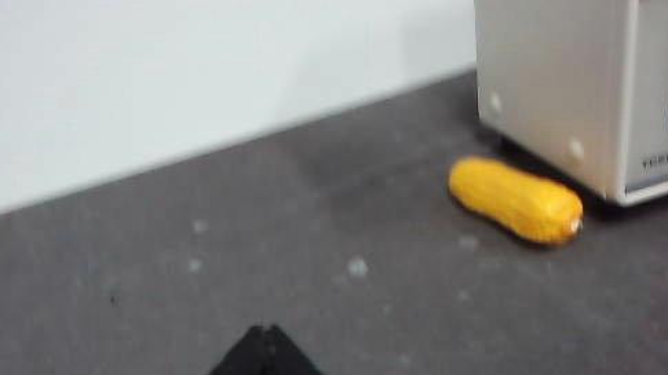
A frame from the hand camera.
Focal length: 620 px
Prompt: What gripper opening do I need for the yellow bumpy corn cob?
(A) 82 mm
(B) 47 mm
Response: (B)

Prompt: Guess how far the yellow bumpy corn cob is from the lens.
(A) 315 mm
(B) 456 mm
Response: (B)

